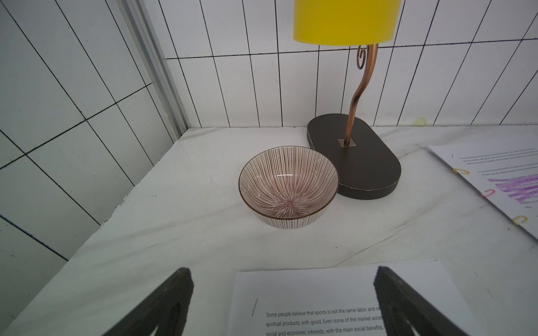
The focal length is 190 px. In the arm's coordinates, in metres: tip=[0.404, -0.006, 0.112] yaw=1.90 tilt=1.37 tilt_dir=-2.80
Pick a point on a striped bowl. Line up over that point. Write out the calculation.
Striped bowl: pixel (288, 187)
Where the gripper would land: (284, 331)
Error right in the image ≈ 0.008 m
Error up in the image ≈ 0.136 m
Image right, in the arm's axes = (cos(yaw), sin(yaw)) = (cos(1.90), sin(1.90)) = (-0.323, 0.946)
Image up, in the arm's axes = (-sin(yaw), cos(yaw)) = (-0.946, -0.323)
Move = error right * image right + error up * image up = 0.008 * (-0.323, 0.946) + 0.136 * (-0.946, -0.323) = (-0.131, -0.036) m
Goal = tip + move = (0.404, -0.006) + (-0.131, -0.036) = (0.273, -0.042) m
Distance to move = sqrt((-0.131)^2 + (-0.036)^2) = 0.136 m
Lined up to begin with (within 0.02 m)? 0.136 >= 0.02, so no
